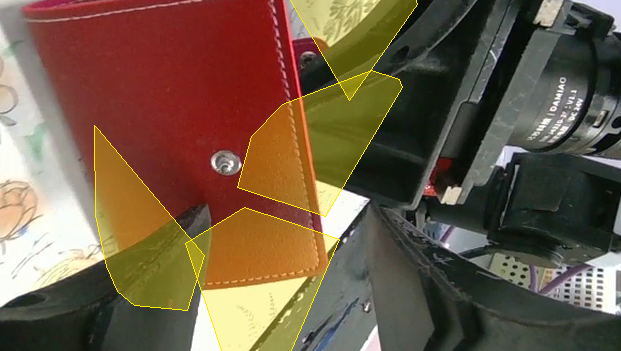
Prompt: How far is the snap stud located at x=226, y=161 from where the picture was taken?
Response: 0.142 m

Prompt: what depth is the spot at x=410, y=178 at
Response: 0.193 m

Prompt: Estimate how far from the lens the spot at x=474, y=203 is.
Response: 0.388 m

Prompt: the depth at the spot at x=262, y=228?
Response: 0.153 m

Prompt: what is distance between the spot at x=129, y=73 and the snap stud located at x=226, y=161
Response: 0.038 m

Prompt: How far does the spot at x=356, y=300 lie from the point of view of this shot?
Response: 0.367 m

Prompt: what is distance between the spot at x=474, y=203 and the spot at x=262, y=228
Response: 0.280 m

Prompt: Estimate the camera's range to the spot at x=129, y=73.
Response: 0.126 m

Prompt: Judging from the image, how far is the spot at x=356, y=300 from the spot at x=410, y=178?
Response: 0.199 m

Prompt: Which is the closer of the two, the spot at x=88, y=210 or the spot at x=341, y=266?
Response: the spot at x=88, y=210

